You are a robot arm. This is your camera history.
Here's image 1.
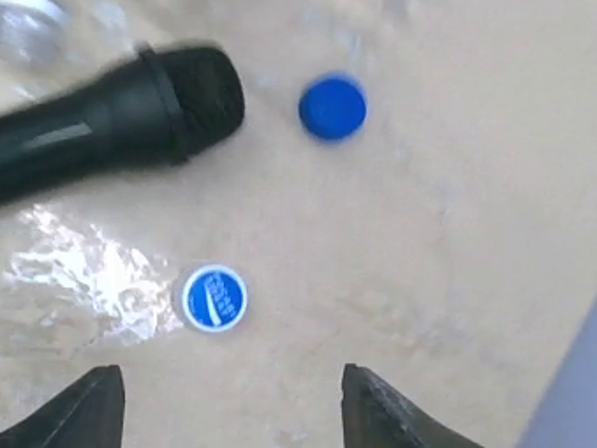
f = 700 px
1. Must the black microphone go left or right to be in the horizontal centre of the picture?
right
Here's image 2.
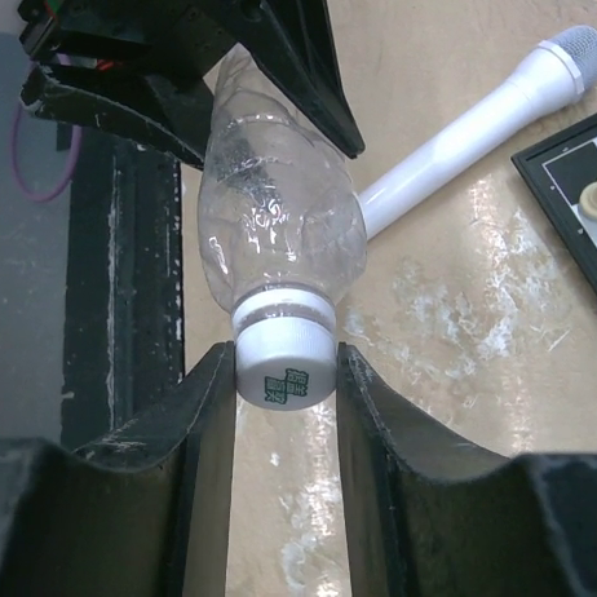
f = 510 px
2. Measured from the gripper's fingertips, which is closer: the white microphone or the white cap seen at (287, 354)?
the white cap
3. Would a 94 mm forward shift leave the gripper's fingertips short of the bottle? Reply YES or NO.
NO
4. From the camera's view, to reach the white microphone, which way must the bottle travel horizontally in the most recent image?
right
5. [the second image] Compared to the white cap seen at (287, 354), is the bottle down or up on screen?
up
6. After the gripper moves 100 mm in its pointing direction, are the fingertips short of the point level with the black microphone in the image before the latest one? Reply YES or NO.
YES
